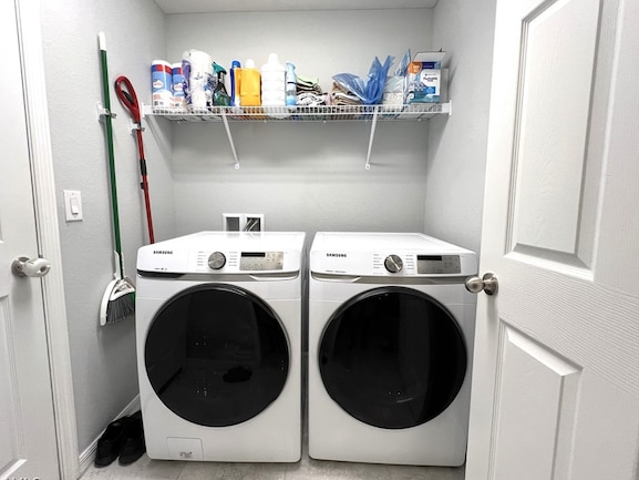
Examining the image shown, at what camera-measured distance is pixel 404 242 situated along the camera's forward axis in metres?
1.37

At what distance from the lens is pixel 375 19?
5.58ft

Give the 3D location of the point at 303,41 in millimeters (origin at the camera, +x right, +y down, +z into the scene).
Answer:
(-103, -1263, 1720)

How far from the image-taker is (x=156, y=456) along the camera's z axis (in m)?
1.22

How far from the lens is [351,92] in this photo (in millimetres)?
1493

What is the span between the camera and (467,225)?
1.36 m

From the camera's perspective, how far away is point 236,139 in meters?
1.81

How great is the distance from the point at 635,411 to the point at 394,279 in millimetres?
684

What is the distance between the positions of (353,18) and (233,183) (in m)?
1.29

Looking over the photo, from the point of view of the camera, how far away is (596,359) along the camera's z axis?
52 cm

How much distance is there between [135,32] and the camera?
1440 mm

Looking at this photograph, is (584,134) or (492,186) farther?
(492,186)

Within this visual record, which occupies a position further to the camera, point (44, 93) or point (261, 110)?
point (261, 110)

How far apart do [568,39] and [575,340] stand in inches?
23.4

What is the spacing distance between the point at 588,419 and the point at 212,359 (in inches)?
43.7

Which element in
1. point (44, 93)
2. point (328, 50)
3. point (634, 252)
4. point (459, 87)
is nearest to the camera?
point (634, 252)

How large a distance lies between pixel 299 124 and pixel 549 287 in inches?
62.4

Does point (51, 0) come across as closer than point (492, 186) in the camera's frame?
No

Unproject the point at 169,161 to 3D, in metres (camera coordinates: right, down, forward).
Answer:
(-1.00, -0.53, 1.80)

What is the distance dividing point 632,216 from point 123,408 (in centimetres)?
206

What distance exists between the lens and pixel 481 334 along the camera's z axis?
87 cm

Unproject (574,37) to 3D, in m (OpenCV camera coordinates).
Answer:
(0.49, -0.40, 0.54)

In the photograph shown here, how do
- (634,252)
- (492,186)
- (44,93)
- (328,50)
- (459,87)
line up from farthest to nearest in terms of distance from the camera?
1. (328,50)
2. (459,87)
3. (44,93)
4. (492,186)
5. (634,252)
